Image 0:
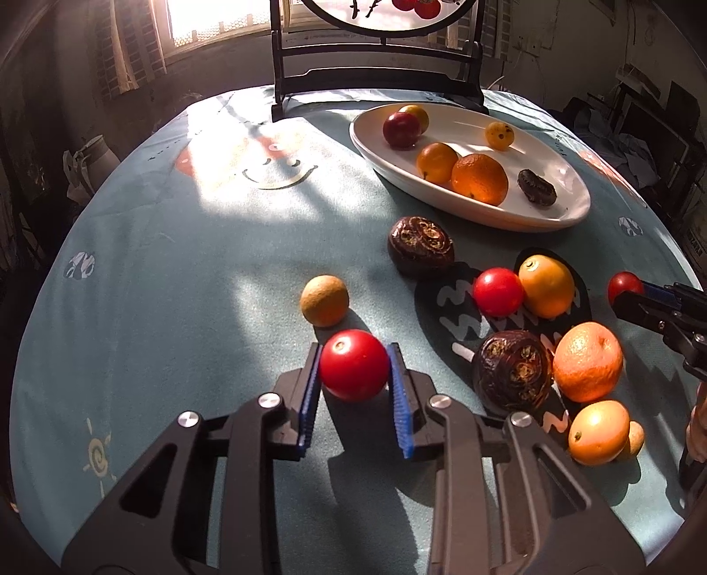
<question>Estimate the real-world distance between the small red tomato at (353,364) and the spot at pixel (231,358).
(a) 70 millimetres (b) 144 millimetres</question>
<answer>(a)</answer>
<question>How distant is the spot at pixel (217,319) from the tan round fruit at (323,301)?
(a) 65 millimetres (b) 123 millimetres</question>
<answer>(a)</answer>
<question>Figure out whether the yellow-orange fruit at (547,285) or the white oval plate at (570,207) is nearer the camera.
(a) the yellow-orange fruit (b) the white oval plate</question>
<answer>(a)</answer>
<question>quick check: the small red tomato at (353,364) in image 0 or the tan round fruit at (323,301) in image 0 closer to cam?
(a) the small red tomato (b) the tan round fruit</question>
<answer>(a)</answer>
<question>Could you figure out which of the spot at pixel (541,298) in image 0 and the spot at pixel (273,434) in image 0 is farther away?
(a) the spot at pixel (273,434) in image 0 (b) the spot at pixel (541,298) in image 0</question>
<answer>(b)</answer>
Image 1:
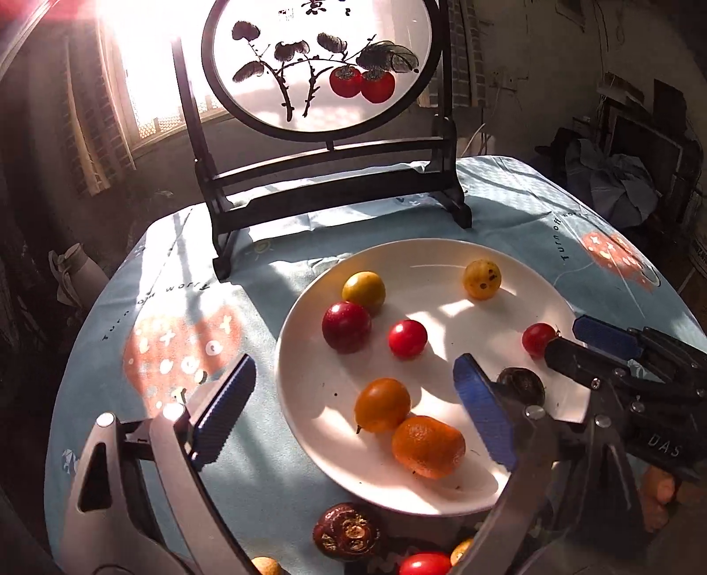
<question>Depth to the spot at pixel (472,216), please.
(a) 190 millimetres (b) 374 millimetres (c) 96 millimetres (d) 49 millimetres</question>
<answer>(b)</answer>
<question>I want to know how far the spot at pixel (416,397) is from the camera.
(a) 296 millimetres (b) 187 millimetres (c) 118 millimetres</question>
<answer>(b)</answer>
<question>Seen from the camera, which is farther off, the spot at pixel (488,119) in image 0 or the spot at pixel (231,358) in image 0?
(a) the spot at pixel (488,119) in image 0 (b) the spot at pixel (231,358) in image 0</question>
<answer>(a)</answer>
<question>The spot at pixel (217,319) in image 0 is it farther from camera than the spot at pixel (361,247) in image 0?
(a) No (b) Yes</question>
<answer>(a)</answer>
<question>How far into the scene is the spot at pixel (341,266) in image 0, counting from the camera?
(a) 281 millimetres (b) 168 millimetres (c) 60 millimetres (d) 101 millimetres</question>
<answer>(b)</answer>
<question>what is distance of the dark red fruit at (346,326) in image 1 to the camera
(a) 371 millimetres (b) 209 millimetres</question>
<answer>(b)</answer>
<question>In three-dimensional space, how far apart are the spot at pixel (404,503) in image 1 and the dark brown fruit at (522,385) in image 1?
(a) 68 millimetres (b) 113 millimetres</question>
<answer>(b)</answer>
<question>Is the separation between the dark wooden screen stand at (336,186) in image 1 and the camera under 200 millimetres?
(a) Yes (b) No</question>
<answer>(b)</answer>
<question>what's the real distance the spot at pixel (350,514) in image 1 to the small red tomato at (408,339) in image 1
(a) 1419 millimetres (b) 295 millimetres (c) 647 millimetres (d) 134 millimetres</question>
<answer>(d)</answer>
